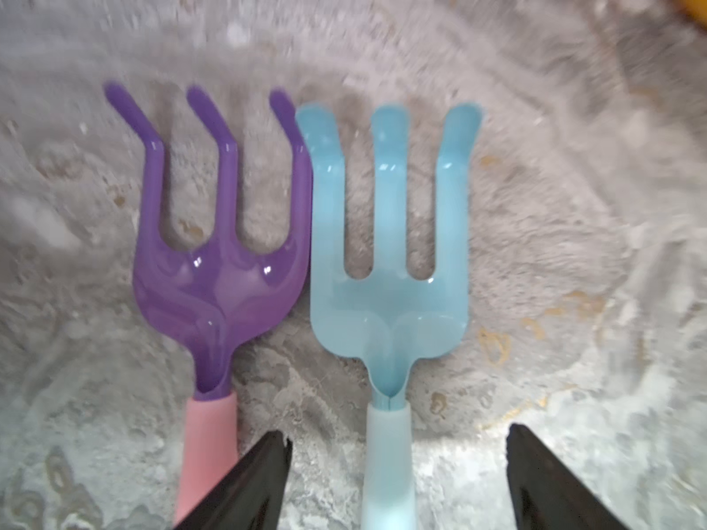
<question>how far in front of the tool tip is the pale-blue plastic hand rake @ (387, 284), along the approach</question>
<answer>0.045 m</answer>
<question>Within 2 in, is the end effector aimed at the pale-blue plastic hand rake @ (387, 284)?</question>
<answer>yes</answer>
